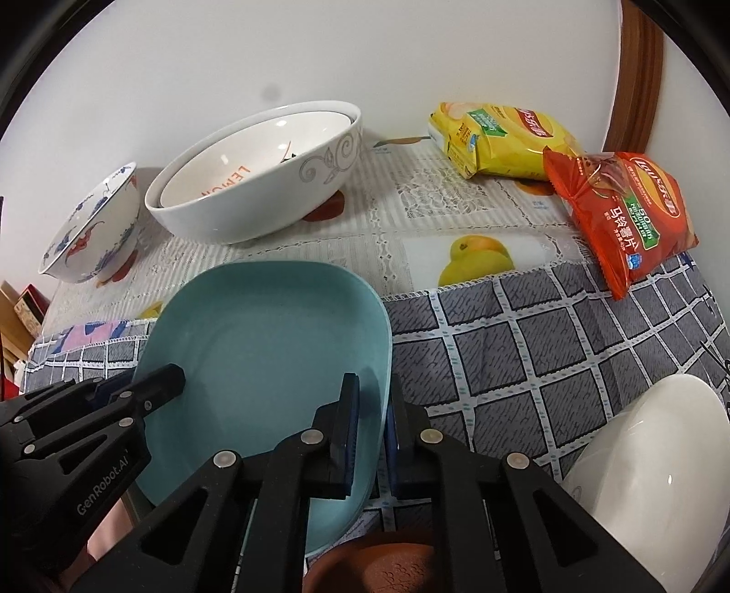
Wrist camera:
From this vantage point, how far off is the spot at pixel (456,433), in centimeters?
11.4
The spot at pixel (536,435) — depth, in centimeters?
10.8
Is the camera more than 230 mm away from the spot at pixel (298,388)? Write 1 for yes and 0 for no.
0
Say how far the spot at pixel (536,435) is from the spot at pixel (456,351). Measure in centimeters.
6.0
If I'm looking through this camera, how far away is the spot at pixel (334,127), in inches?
8.6
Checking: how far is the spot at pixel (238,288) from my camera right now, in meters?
0.157
